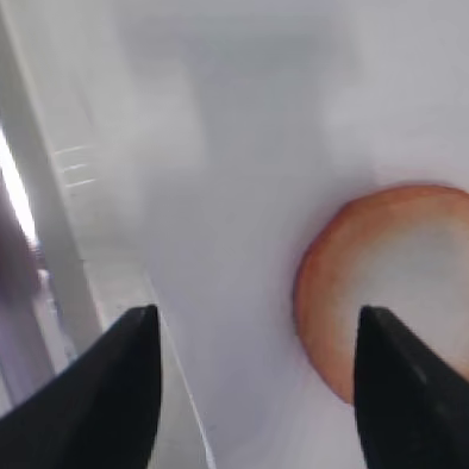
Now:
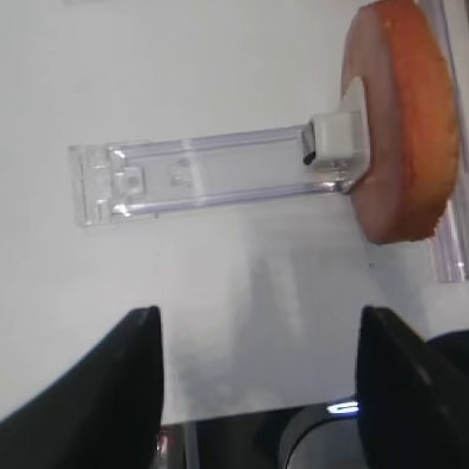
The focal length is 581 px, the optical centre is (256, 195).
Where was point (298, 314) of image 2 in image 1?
out of view
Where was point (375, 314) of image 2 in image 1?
on the gripper
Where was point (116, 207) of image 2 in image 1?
out of view
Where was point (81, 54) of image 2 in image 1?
out of view
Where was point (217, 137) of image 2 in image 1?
out of view
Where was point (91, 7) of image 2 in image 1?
out of view
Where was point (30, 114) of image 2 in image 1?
out of view
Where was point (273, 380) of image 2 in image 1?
out of view
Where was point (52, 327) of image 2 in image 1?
out of view
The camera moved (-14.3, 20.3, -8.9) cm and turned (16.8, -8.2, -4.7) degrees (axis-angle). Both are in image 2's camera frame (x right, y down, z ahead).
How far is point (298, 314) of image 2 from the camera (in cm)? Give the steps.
In image 1: out of view, so can't triangulate
Estimated depth ≈ 27.2 cm
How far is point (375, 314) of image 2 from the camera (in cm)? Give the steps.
In image 1: it moves with the camera, so can't triangulate
Estimated depth ≈ 11.2 cm
